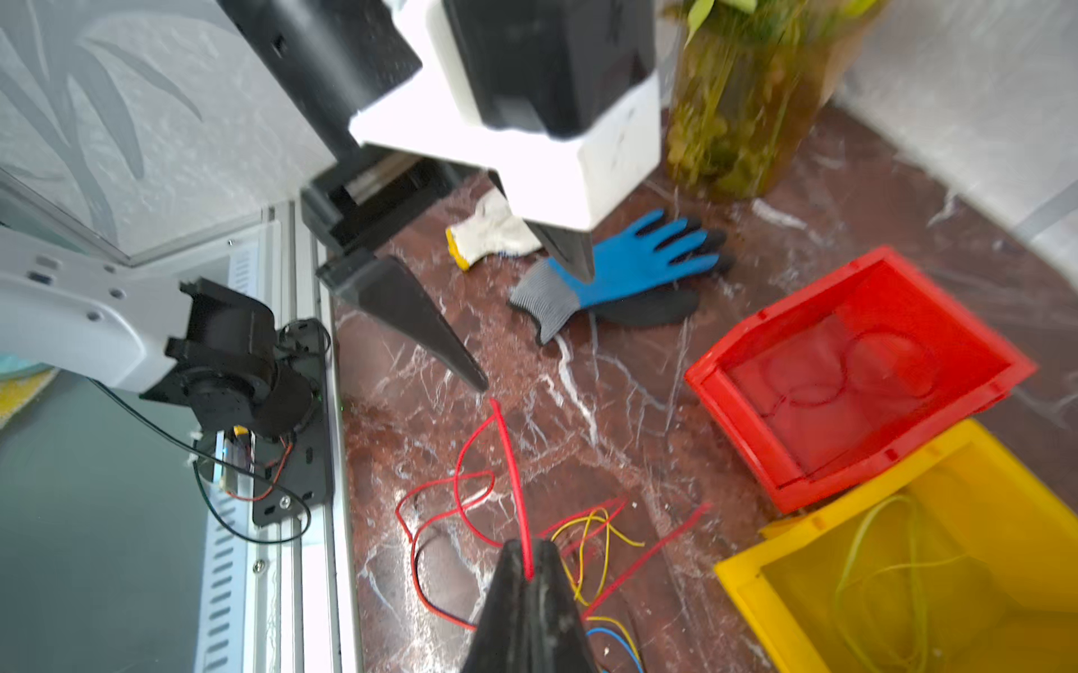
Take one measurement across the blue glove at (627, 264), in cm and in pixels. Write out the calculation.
Actual span ≈ 20.4 cm
Edges: (524, 310), (702, 231)
Span in pixels = √((702 − 524)² + (310 − 231)²) = 195 px
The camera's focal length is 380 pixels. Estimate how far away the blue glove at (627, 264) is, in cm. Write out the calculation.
Distance from the camera = focal length × actual span ÷ span in pixels = 380 × 20.4 ÷ 195 = 39.8 cm
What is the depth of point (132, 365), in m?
0.236
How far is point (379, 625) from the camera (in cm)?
30.0
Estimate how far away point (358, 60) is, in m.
0.123
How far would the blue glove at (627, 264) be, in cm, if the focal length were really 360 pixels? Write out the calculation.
Distance from the camera = focal length × actual span ÷ span in pixels = 360 × 20.4 ÷ 195 = 37.7 cm
